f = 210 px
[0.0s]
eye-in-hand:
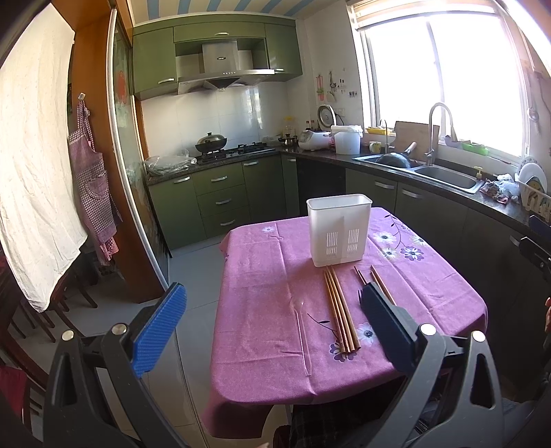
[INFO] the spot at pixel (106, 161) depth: 0.92 metres.
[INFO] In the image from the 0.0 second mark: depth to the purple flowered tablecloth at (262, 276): 0.50 metres.
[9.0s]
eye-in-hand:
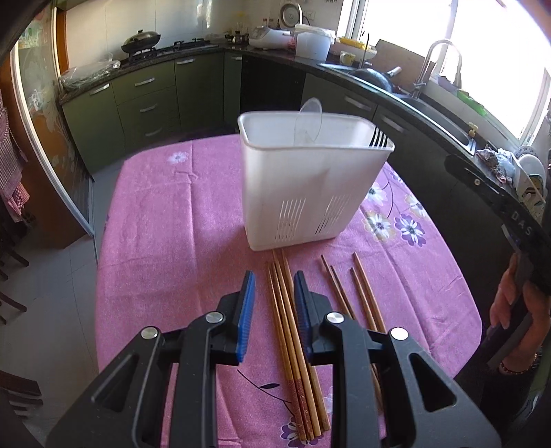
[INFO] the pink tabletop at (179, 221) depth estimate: 0.29 metres.
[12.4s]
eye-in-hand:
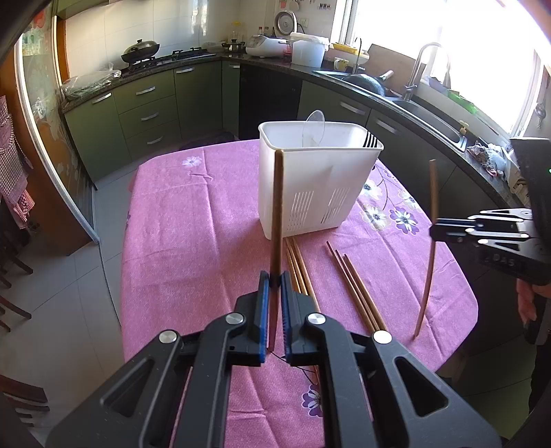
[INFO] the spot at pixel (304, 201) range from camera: 0.26 metres.
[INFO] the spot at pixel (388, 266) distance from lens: 0.30 metres.
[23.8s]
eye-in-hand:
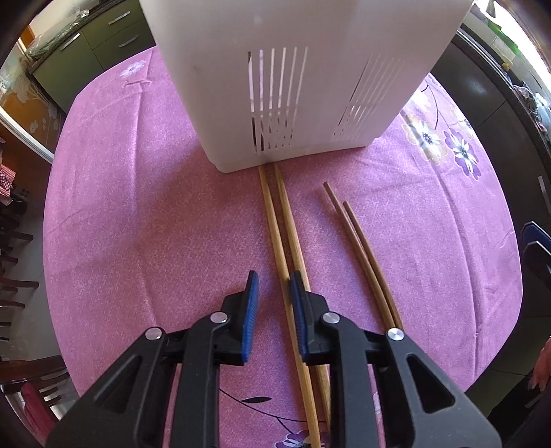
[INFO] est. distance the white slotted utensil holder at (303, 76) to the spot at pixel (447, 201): 0.18 metres.
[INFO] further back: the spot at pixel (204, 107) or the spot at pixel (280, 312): The spot at pixel (280, 312).
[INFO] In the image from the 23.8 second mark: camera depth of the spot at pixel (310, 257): 0.14 metres.
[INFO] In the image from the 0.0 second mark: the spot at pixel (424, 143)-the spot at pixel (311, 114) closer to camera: The spot at pixel (424, 143).
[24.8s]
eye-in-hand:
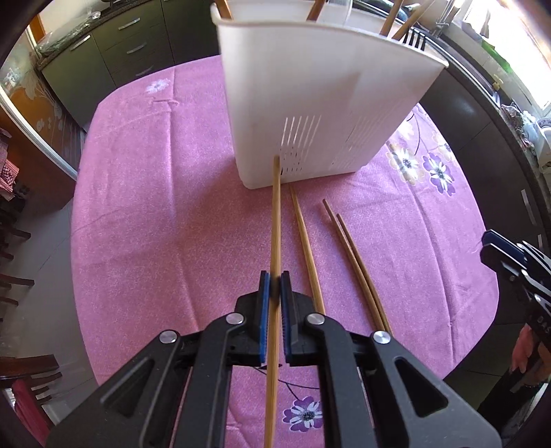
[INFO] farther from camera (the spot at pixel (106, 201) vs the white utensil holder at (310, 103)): The spot at pixel (106, 201).
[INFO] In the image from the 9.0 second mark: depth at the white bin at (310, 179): 0.18 metres.
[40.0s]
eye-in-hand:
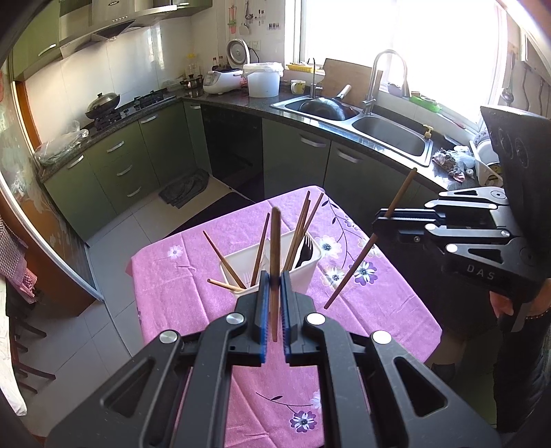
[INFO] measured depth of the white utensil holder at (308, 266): 0.30 metres.
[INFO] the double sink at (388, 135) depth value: 0.95 metres.
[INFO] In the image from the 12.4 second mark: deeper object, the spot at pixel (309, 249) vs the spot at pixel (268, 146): The spot at pixel (309, 249).
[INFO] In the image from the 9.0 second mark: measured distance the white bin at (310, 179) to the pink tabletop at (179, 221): 0.20 metres.
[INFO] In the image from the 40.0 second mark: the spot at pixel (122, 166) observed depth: 1.27 metres.
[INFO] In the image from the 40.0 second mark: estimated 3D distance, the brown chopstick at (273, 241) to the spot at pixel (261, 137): 1.07 metres.
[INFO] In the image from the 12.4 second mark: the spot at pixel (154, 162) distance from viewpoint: 0.41 metres.
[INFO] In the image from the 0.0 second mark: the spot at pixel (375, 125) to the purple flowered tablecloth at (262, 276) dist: 1.78 metres.
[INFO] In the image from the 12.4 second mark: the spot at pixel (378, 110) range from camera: 0.67 metres.
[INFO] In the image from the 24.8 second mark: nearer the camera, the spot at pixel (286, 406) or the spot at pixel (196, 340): The spot at pixel (196, 340).
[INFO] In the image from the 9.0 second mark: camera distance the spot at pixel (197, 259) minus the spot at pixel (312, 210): 0.03 metres.
